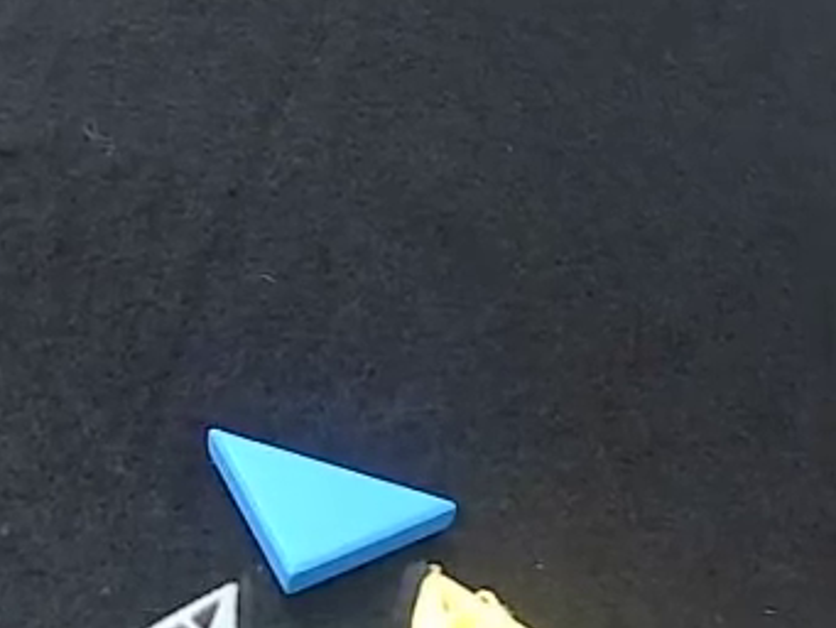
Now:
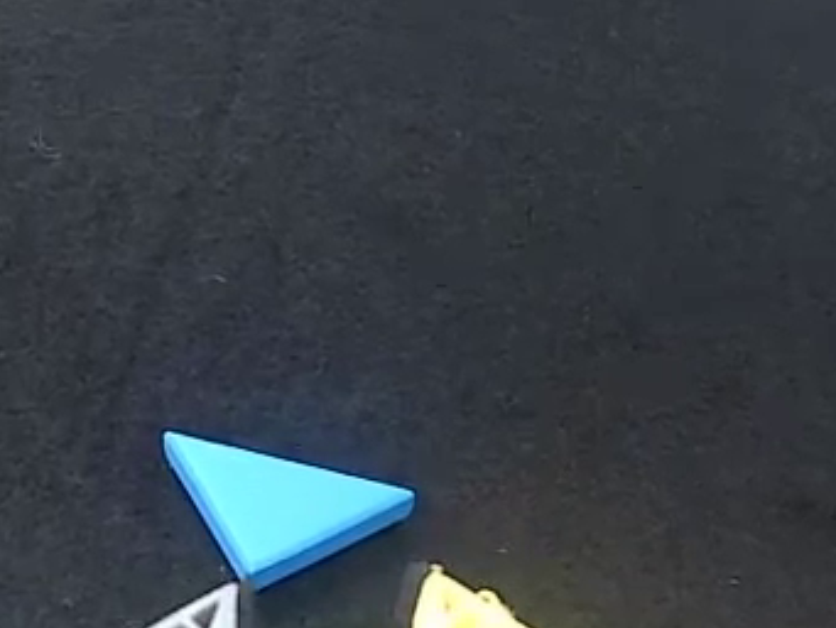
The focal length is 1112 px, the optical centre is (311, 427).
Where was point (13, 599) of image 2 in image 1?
[52, 586]
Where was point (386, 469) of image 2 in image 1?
[427, 479]
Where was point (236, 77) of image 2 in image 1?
[291, 78]
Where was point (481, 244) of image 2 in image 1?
[529, 259]
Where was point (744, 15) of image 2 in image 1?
[798, 46]
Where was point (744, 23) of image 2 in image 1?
[798, 53]
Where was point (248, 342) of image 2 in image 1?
[294, 343]
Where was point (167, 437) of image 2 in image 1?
[212, 434]
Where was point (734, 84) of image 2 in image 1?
[786, 114]
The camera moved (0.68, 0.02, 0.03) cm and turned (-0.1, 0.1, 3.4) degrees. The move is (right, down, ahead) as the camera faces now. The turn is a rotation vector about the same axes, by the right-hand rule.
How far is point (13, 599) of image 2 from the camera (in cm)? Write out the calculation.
Same point in image 1: (52, 586)
Lens distortion: small
With the camera's turn undone = (52, 586) rotated by (0.1, -0.1, -3.4) degrees = (60, 599)
Disparity in x = 60 − 13 = 47 px
Pixels from centre = 60 − 311 = -251 px
Depth = (focal length × move right − pixels from centre × move ahead) ÷ disparity = (1112 × 0.68 − (-251) × 0.03) ÷ 47 = (756.16 − (-7.53)) ÷ 47 = 763.69 ÷ 47 = 16.2 cm
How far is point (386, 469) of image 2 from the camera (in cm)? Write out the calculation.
Same point in image 1: (427, 479)
Lens distortion: small
With the camera's turn undone = (427, 479) rotated by (0.1, -0.1, -3.4) degrees = (428, 470)
Disparity in x = 428 − 386 = 42 px
Pixels from centre = 428 − 311 = 117 px
Depth = (focal length × move right − pixels from centre × move ahead) ÷ disparity = (1112 × 0.68 − 117 × 0.03) ÷ 42 = (756.16 − 3.51) ÷ 42 = 752.65 ÷ 42 = 17.9 cm
